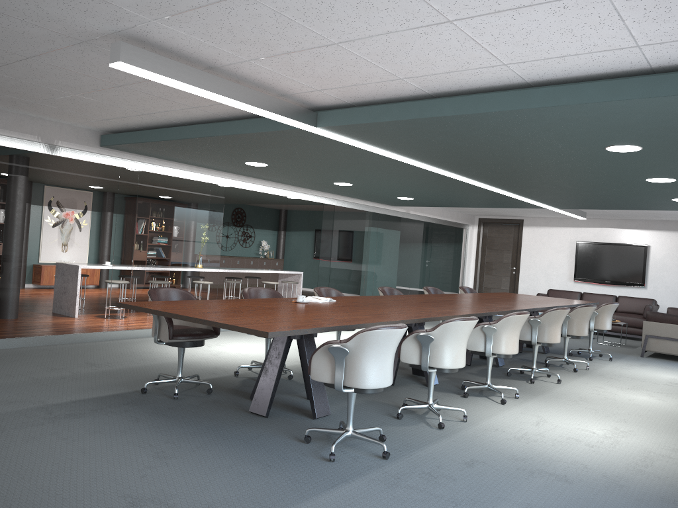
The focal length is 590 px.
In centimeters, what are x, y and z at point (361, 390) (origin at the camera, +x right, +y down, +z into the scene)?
(13, 76, 328)

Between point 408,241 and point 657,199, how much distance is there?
16.5 feet

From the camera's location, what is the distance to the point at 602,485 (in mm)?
3138

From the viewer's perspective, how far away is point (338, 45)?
2.99m

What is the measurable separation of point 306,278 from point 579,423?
483 inches

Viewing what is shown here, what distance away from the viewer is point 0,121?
5.28m

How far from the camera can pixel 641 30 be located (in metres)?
2.53

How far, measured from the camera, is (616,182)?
578 centimetres

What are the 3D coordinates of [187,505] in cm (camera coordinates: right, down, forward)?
(-65, 109, 254)

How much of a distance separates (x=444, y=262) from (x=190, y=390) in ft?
28.7

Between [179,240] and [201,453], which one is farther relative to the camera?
[179,240]

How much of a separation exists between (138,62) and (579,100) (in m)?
2.36

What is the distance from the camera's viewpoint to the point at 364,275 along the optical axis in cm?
1015

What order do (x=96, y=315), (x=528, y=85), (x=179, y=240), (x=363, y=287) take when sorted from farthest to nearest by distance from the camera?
(x=363, y=287) > (x=179, y=240) > (x=96, y=315) > (x=528, y=85)

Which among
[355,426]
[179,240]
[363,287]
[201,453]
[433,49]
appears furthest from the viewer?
[363,287]

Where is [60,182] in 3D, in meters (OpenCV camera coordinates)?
(-2.77, -0.71, 5.83)

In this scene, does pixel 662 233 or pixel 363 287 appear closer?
pixel 363 287

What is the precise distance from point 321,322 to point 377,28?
1708mm

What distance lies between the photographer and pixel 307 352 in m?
4.05

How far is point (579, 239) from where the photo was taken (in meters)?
12.0

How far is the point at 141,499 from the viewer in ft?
8.41

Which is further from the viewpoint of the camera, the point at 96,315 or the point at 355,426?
the point at 96,315

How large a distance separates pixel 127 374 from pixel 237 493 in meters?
2.49
